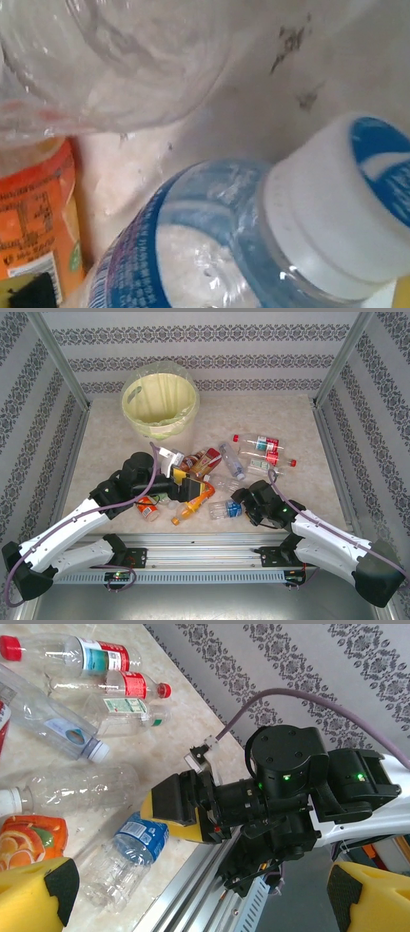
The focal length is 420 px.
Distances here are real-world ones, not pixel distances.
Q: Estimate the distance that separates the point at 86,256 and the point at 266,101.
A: 167 mm
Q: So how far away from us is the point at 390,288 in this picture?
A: 120 mm
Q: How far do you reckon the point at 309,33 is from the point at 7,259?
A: 153 mm
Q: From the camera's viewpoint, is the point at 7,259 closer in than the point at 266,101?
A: no
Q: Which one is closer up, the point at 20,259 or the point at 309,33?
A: the point at 309,33
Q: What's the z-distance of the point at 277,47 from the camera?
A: 114 mm
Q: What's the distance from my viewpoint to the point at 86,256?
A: 244 mm
